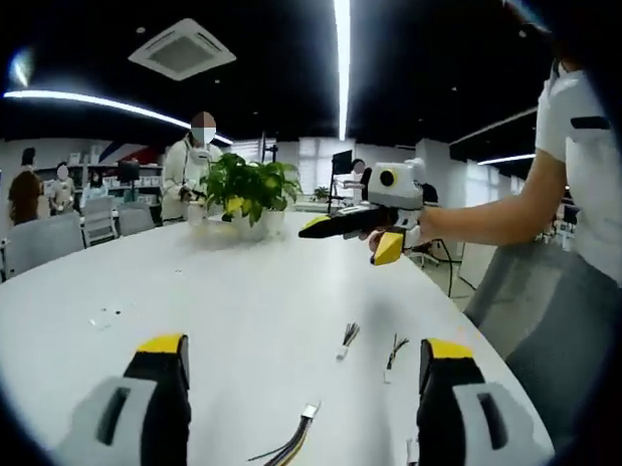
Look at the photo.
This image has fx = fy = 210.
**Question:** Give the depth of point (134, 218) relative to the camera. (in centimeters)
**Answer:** about 191.1 cm

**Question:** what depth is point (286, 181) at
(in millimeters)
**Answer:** about 760 mm

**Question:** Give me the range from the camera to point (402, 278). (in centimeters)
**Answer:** about 47.0 cm

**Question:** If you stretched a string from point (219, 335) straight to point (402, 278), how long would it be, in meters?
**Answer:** about 0.413 m

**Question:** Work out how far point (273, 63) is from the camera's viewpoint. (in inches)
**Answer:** about 89.1 in

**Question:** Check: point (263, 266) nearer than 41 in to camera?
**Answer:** yes

